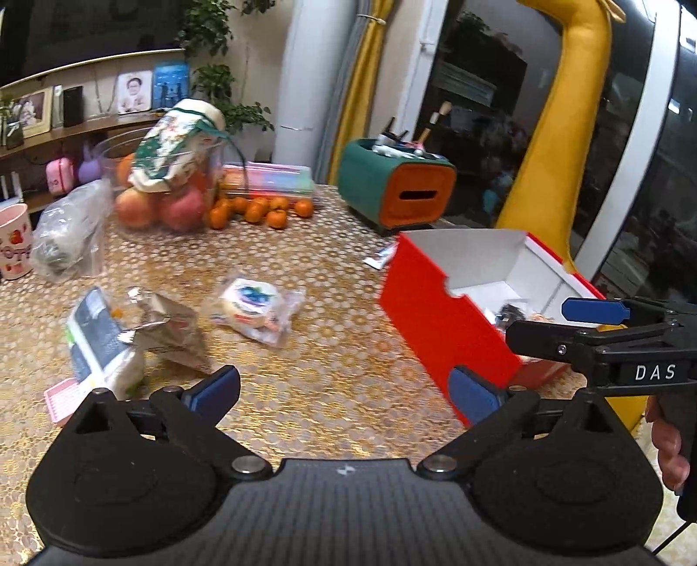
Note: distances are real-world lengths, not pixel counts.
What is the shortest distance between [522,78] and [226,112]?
2.041 m

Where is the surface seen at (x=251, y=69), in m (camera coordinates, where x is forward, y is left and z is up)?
(1.422, 0.510, 1.191)

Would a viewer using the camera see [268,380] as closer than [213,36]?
Yes

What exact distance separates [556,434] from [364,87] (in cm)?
170.5

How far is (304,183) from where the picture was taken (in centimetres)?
60.6

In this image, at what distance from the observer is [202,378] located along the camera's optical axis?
29.2 centimetres

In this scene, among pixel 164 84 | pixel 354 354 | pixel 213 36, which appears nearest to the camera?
pixel 354 354

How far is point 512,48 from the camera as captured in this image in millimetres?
1559

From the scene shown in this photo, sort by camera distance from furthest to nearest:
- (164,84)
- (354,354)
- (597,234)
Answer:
(164,84), (597,234), (354,354)

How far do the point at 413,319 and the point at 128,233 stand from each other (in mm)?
465

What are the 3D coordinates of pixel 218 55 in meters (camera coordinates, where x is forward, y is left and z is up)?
(1.293, 0.664, 1.232)

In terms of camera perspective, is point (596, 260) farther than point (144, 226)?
Yes

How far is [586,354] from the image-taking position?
11.9 cm

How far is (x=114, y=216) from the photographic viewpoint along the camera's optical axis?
43.5 centimetres

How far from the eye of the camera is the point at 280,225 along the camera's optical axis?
0.538m

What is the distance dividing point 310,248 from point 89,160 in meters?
1.434

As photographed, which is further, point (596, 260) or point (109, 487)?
point (596, 260)

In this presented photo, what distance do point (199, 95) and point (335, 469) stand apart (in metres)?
1.938

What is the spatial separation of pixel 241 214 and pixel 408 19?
1.473 meters

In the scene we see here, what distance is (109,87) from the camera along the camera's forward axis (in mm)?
1151

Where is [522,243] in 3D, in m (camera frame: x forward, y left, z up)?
(0.498, -0.304, 0.079)

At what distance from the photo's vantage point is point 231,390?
0.122 meters

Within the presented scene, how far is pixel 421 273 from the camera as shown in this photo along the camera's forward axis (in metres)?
0.346
